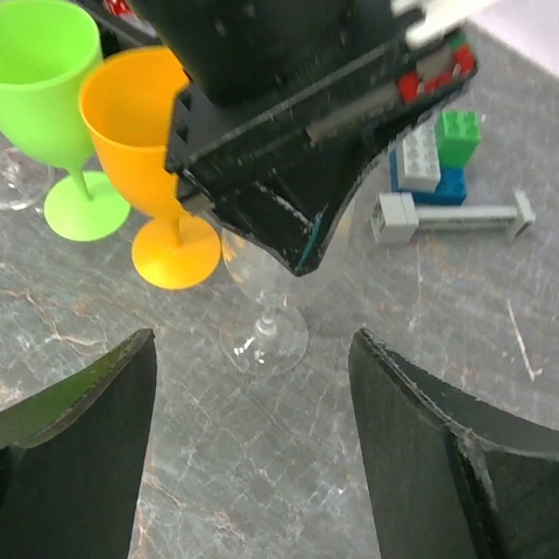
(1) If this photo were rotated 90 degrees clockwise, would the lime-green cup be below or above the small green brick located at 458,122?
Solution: above
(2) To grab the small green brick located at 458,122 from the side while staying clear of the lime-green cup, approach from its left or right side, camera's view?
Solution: right
